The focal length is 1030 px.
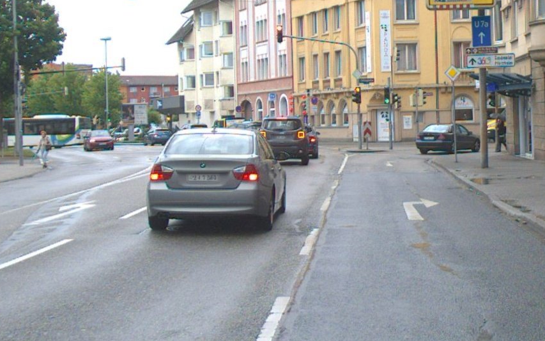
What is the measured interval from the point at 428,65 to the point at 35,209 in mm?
53646

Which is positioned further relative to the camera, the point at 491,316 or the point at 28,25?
the point at 28,25

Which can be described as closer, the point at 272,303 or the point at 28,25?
the point at 272,303

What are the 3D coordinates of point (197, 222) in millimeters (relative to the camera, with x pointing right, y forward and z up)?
(-1029, 14597, -678)

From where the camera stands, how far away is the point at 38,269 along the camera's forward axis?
37.0 feet

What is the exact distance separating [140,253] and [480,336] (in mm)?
5927

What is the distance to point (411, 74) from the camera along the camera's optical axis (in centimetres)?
7127

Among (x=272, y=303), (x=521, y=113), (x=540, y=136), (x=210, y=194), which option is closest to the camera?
(x=272, y=303)

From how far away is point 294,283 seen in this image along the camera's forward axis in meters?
10.1

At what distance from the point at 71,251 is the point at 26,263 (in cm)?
115

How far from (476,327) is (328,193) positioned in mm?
14177

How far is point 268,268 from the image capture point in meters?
11.0

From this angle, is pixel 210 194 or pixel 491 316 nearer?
pixel 491 316

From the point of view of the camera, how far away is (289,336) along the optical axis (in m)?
7.29

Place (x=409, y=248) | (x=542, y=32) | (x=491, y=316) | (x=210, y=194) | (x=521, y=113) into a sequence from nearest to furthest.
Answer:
(x=491, y=316)
(x=409, y=248)
(x=210, y=194)
(x=542, y=32)
(x=521, y=113)

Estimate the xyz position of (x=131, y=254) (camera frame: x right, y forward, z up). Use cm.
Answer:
(-161, 1232, -92)

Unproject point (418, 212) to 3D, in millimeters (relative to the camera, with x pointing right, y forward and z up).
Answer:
(2435, 17226, -668)

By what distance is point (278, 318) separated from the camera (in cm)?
824

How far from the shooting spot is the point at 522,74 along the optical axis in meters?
34.9

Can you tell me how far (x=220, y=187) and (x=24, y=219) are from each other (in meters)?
5.08

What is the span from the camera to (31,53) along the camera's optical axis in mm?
67970

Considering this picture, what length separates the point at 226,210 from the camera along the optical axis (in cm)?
1387

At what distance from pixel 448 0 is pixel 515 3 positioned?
1127cm
